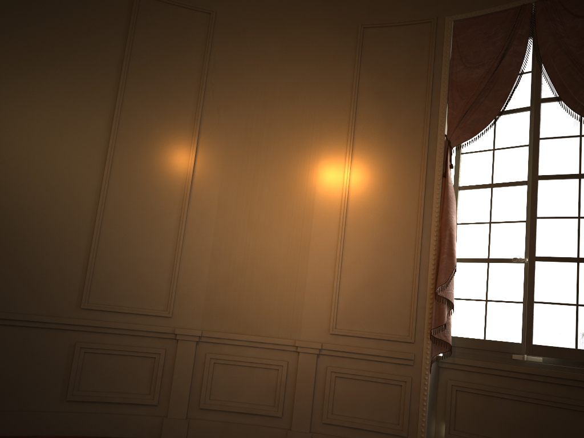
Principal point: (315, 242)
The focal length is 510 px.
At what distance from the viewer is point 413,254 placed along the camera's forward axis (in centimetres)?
412

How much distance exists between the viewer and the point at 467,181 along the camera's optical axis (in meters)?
4.29

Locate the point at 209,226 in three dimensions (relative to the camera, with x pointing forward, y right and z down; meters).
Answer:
(4.38, -0.92, -0.14)

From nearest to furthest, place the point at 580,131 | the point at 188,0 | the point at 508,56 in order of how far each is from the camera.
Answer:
the point at 580,131, the point at 508,56, the point at 188,0

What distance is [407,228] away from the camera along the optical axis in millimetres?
4176

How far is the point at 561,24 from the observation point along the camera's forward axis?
3.86 meters

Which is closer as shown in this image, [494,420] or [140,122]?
[494,420]

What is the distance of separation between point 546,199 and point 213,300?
9.07 feet

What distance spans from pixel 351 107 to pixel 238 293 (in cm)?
193

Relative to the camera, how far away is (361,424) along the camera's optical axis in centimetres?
399

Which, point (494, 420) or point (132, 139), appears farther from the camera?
point (132, 139)

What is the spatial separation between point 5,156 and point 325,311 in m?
2.78

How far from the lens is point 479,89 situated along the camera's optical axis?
4049mm

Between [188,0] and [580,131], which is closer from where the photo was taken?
[580,131]

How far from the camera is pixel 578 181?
370 cm

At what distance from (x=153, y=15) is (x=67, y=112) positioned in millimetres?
1183

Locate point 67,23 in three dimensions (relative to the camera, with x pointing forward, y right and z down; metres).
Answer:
(4.19, -2.05, -1.81)

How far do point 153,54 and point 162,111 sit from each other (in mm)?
521

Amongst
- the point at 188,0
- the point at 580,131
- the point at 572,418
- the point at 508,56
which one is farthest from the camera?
the point at 188,0

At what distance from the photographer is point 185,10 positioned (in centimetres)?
460

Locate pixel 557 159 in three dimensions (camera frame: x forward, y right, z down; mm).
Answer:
(3796, 1817, -623)

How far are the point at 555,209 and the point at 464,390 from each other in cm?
154

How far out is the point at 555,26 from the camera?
3882 mm
